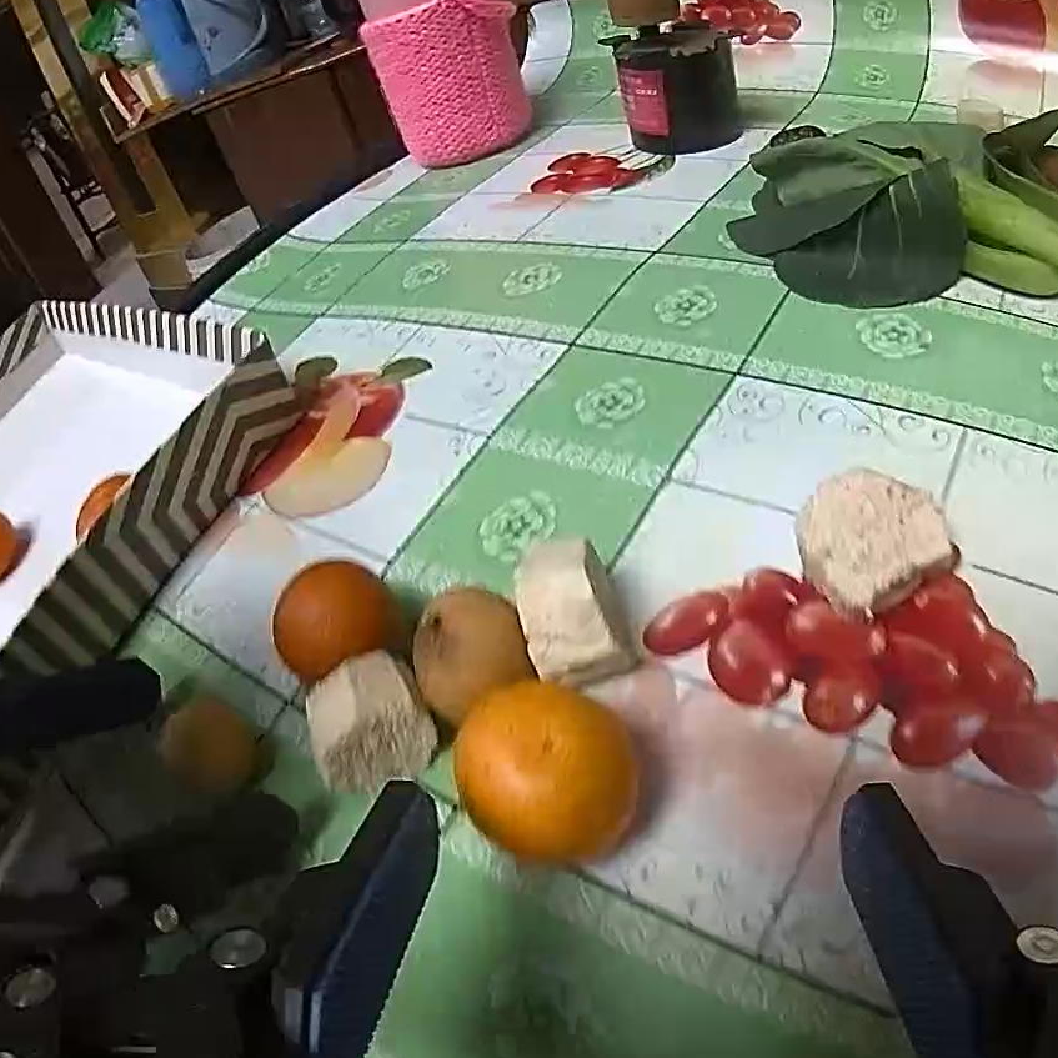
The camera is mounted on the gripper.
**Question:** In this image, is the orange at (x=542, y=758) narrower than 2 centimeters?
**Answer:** no

